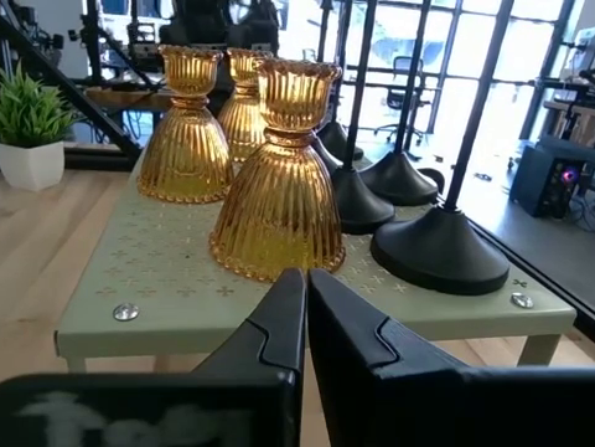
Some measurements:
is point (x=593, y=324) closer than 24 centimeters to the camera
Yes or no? no
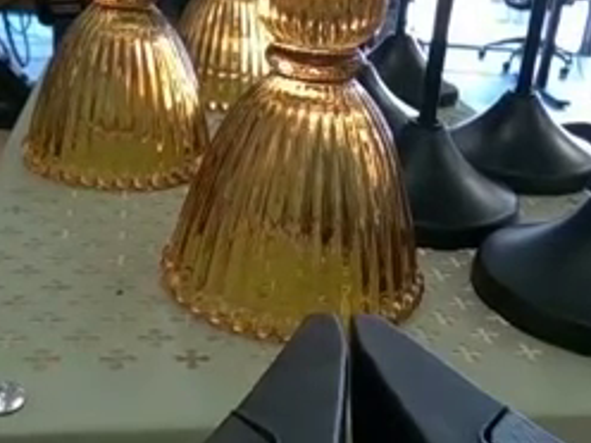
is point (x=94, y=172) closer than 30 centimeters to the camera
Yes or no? yes
